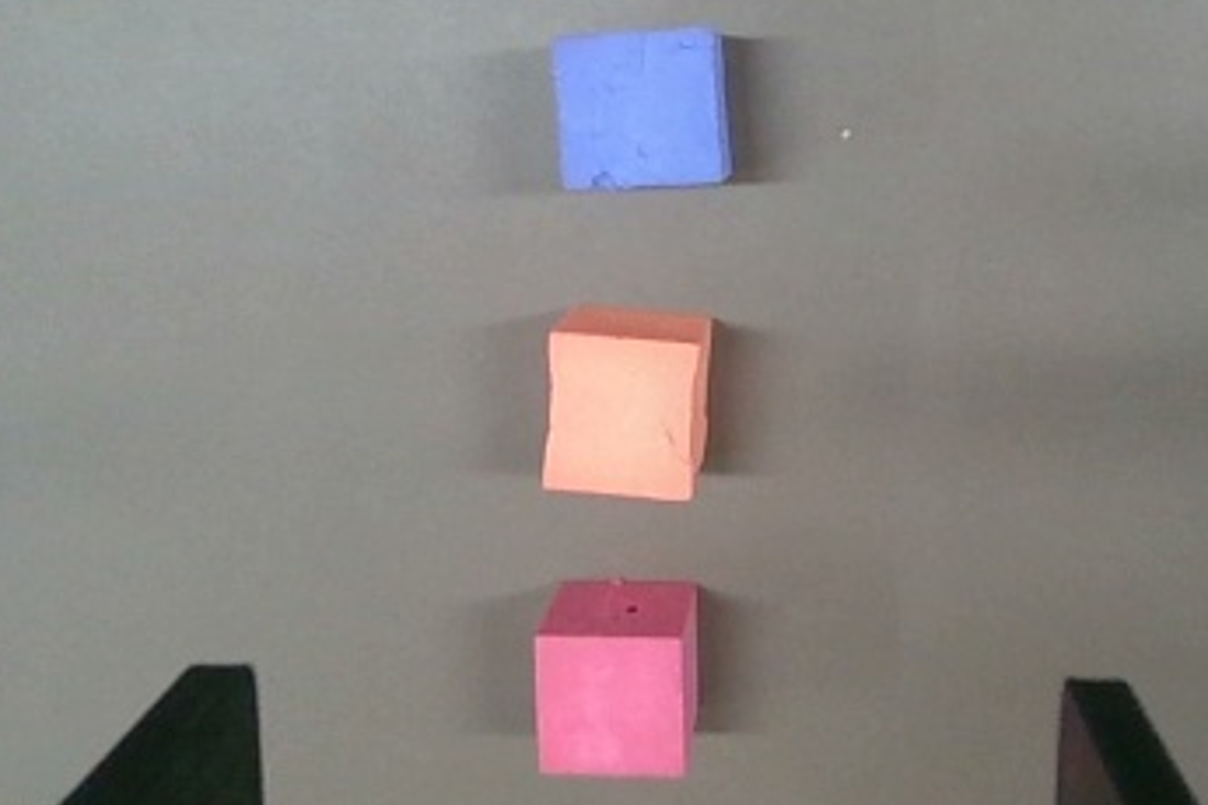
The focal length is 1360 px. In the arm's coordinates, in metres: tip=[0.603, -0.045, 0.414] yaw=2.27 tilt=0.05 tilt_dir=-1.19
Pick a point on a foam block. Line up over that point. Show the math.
Foam block: at (614, 645)
Where the gripper would land: (772, 318)
Gap right in the image ≈ -0.064 m
Gap up in the image ≈ -0.125 m
Image right, in the arm's axes = (cos(yaw), sin(yaw)) = (cos(2.27), sin(2.27)) = (-0.644, 0.765)
Image up, in the arm's axes = (-sin(yaw), cos(yaw)) = (-0.765, -0.644)
Move = gap right * image right + gap up * image up = -0.064 * (-0.644, 0.765) + (-0.125) * (-0.765, -0.644) = (0.137, 0.032) m
New position = tip + move = (0.603, -0.045) + (0.137, 0.032) = (0.740, -0.013) m
Length of the move = sqrt(0.137^2 + 0.032^2) = 0.141 m
Already lined up (within 0.02 m)? 0.141 >= 0.02, so no
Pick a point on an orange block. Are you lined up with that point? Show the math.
Orange block: at (632, 369)
Where the gripper would land: (772, 318)
Gap right in the image ≈ -0.052 m
Gap up in the image ≈ -0.012 m
Image right, in the arm's axes = (cos(yaw), sin(yaw)) = (cos(2.27), sin(2.27)) = (-0.644, 0.765)
Image up, in the arm's axes = (-sin(yaw), cos(yaw)) = (-0.765, -0.644)
Move = gap right * image right + gap up * image up = -0.052 * (-0.644, 0.765) + (-0.012) * (-0.765, -0.644) = (0.043, -0.032) m
New position = tip + move = (0.603, -0.045) + (0.043, -0.032) = (0.646, -0.077) m
Length of the move = sqrt(0.043^2 + (-0.032)^2) = 0.054 m
Lined up (within 0.02 m)? 0.054 >= 0.02, so no
